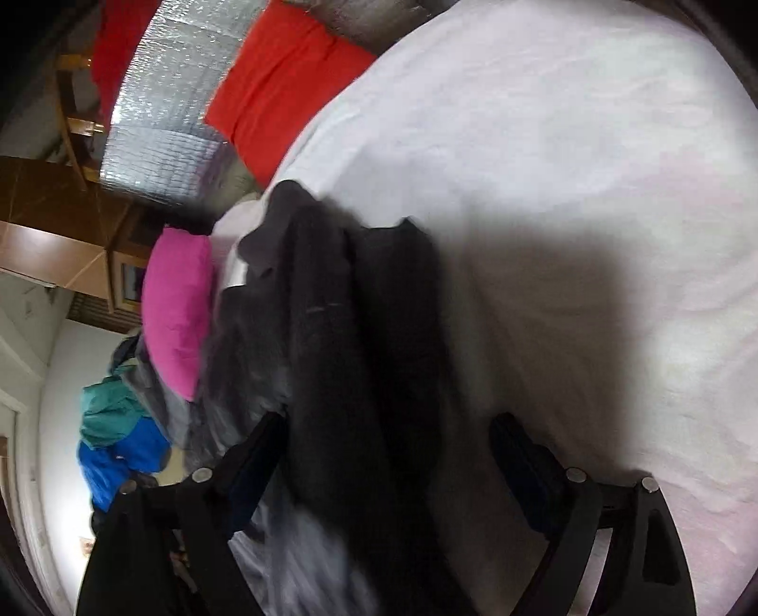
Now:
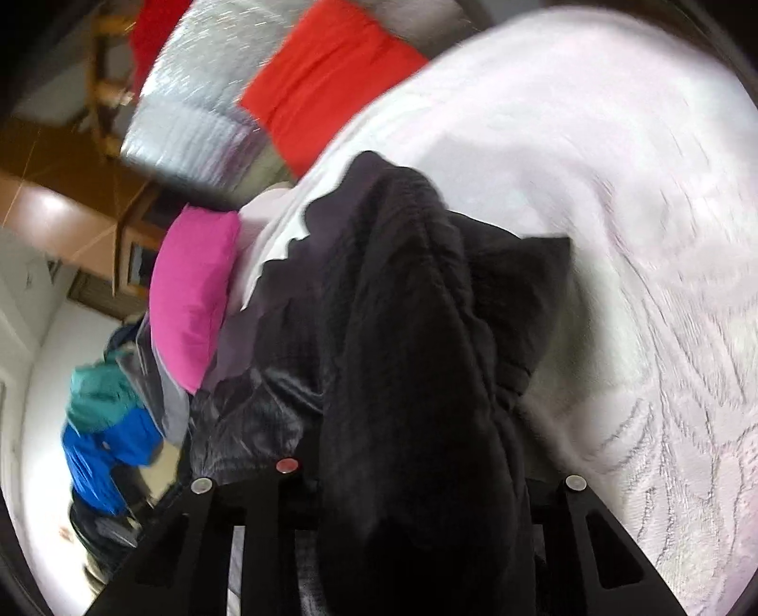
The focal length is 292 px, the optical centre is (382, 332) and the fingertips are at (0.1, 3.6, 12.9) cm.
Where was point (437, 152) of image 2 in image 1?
[353, 171]
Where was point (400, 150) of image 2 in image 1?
[328, 169]
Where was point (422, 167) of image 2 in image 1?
[339, 189]
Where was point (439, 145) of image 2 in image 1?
[356, 164]
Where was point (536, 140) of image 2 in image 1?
[437, 148]
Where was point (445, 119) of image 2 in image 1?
[365, 133]
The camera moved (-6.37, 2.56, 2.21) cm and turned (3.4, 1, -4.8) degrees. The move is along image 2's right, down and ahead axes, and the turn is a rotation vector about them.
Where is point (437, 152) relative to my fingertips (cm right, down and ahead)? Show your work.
Same point in image 1: (353, 171)
Lens distortion: too large to triangulate
Estimated depth ≈ 21.5 cm
Right of the camera ≈ 4.8 cm
Down from the camera ≈ -15.7 cm
Offset = (right, down, depth) − fingertips = (4.8, -15.7, 21.5) − (0.1, 3.6, 12.9) = (4.7, -19.3, 8.6) cm
Between the fingers? no
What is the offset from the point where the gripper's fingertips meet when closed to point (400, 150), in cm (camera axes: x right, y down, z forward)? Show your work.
Same point in image 1: (328, 169)
Lens distortion: too large to triangulate
Estimated depth ≈ 25.8 cm
Right of the camera ≈ 1.8 cm
Down from the camera ≈ -18.8 cm
Offset = (right, down, depth) − fingertips = (1.8, -18.8, 25.8) − (0.1, 3.6, 12.9) = (1.7, -22.4, 12.9) cm
Between the fingers? no
